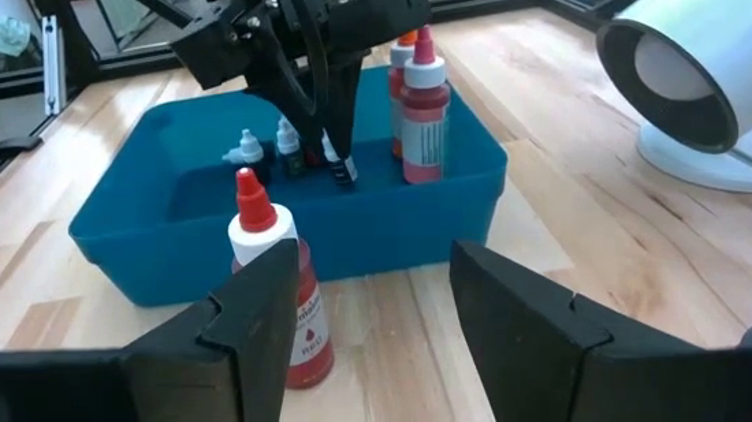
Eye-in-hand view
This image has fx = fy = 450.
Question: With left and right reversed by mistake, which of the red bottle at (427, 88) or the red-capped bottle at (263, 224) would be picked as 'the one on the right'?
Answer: The red-capped bottle

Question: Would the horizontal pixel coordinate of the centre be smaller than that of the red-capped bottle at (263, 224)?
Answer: No

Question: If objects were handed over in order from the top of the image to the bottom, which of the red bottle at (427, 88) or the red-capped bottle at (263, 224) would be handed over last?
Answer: The red-capped bottle

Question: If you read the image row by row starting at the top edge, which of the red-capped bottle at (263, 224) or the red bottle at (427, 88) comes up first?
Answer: The red bottle

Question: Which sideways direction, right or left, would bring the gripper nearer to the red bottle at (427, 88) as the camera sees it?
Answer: Right

